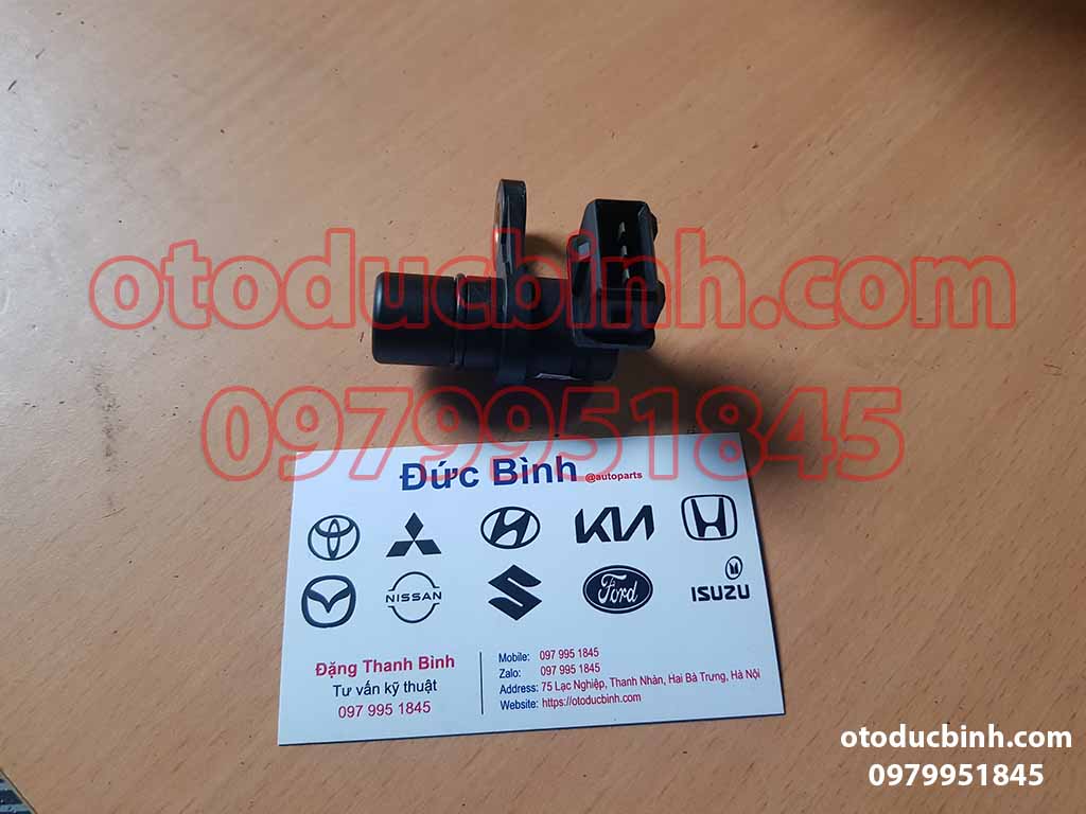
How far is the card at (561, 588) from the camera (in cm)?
15.5
